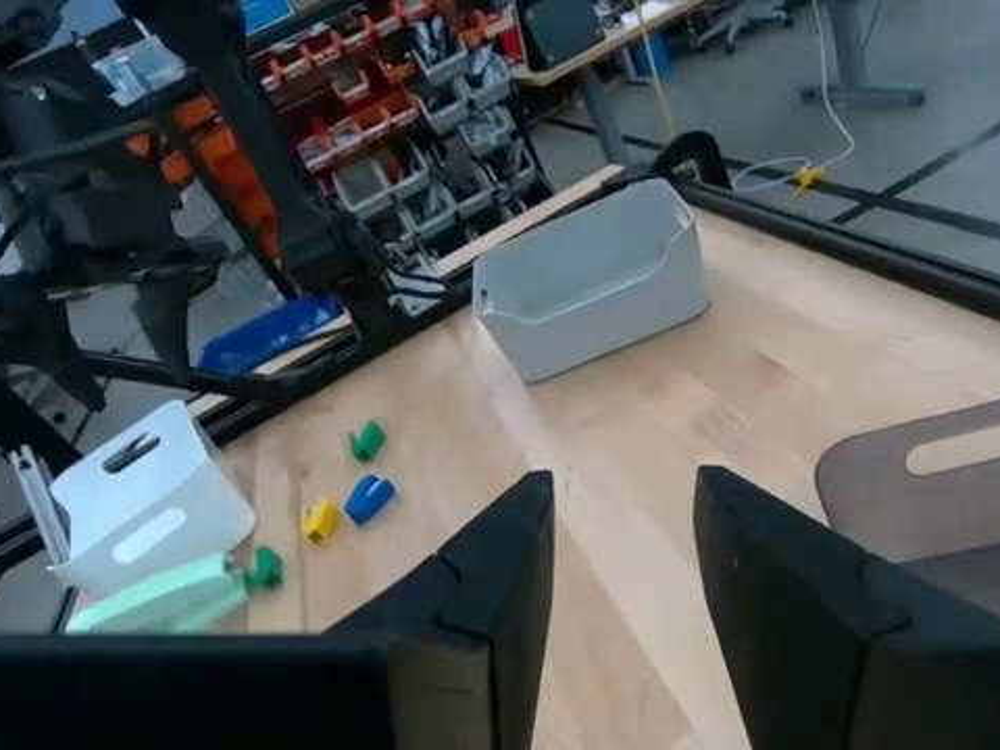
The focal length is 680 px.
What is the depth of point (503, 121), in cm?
229.4
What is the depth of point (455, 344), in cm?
71.1
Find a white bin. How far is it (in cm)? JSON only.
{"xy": [630, 248], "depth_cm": 65.5}
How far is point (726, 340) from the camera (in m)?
0.526
